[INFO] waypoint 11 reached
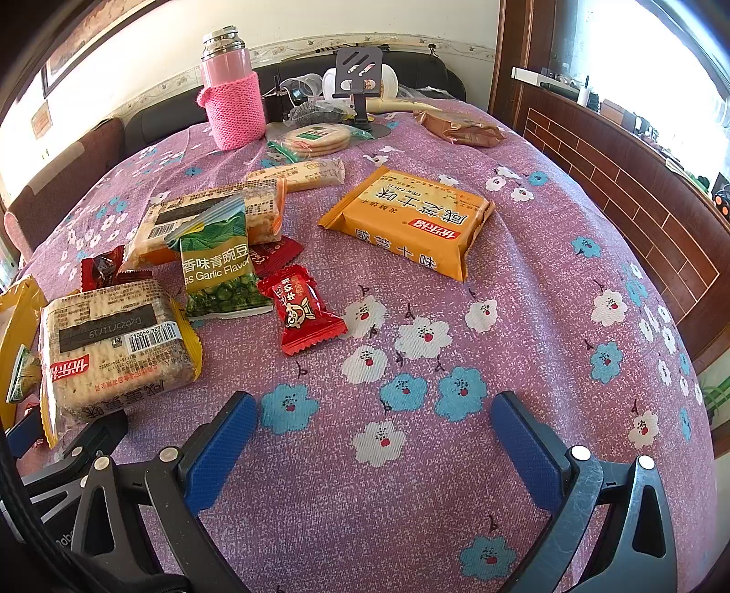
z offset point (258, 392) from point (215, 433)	4.2 cm
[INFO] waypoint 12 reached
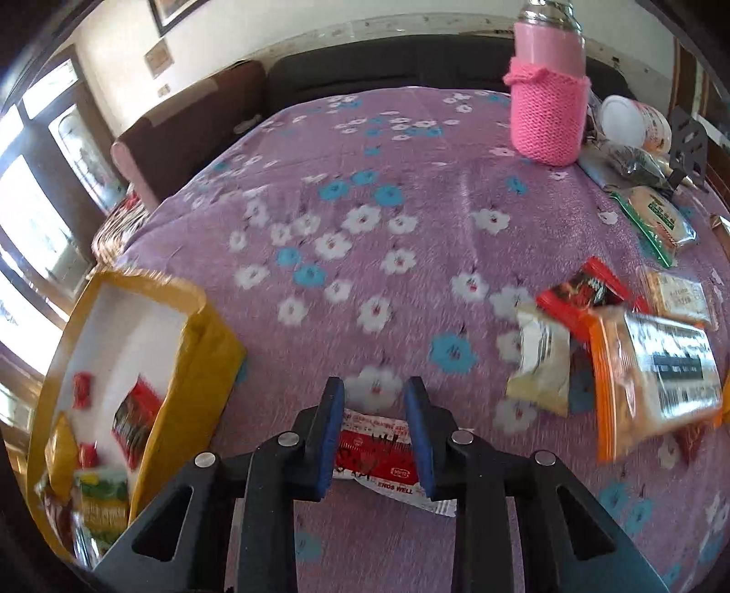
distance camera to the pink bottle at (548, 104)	15.8 cm
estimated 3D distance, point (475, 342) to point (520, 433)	5.1 cm
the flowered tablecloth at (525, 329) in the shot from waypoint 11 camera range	12.8 cm
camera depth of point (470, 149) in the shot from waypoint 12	23.9 cm
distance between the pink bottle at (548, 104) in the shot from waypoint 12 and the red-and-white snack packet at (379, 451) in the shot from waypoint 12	28.9 cm
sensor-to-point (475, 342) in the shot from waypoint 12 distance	13.4 cm
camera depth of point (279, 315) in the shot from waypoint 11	12.9 cm
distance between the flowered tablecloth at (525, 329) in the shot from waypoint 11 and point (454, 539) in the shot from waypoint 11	10.4 cm
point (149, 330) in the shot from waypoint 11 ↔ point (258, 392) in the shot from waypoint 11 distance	6.4 cm
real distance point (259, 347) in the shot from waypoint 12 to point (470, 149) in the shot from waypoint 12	26.5 cm
